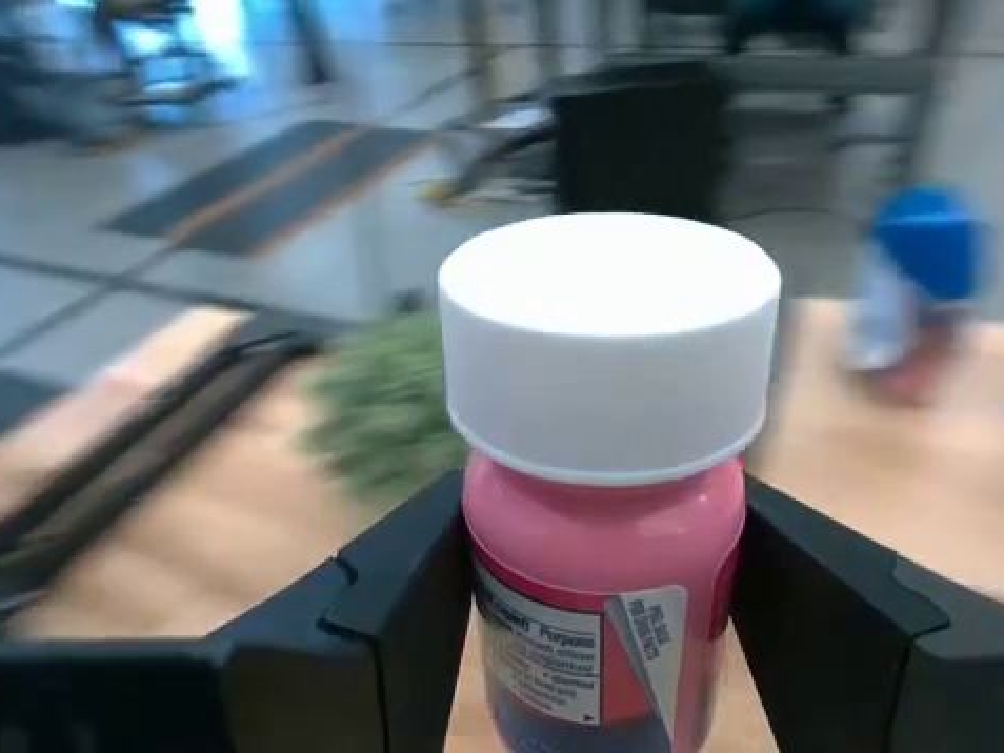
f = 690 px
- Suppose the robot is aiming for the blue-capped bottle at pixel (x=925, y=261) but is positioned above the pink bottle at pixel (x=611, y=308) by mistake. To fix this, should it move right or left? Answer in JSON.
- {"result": "right"}
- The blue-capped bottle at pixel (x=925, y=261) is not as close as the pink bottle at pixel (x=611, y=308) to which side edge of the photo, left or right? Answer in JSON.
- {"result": "left"}
